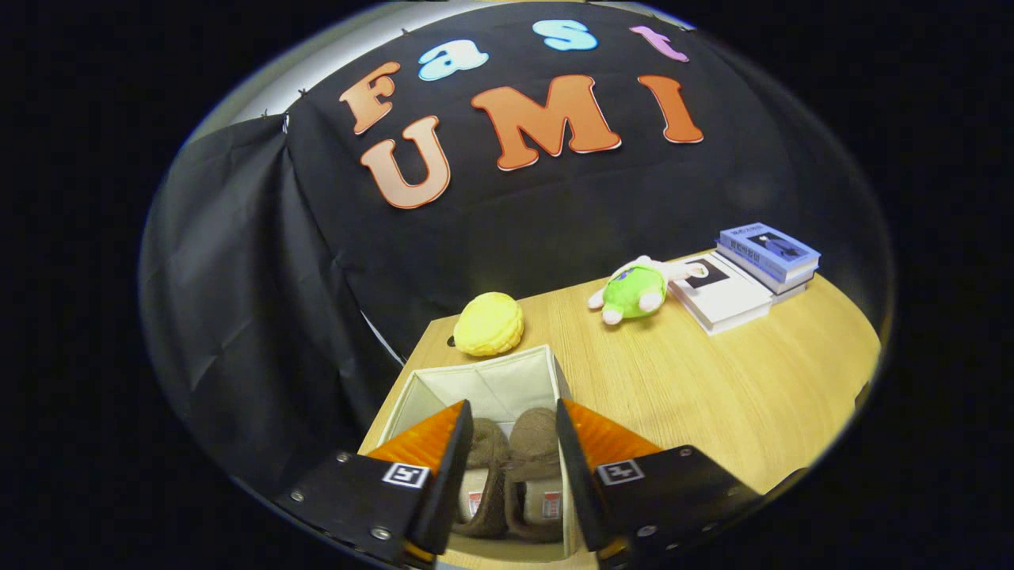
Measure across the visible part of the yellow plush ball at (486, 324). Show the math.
True size ≈ 14.6 cm
Edge pixels: (455, 324), (524, 324)
Apparent size = 524 - 455 = 69 px
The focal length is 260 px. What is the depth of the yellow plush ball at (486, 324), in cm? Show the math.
Depth = focal length * true size / apparent size = 260 * 14.6 / 69 = 55.0 cm
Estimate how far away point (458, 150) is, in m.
0.632
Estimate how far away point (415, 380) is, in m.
0.319
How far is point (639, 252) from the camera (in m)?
0.743
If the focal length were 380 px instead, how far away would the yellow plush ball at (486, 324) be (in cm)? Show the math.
Depth = focal length * true size / apparent size = 380 * 14.6 / 69 = 80.4 cm
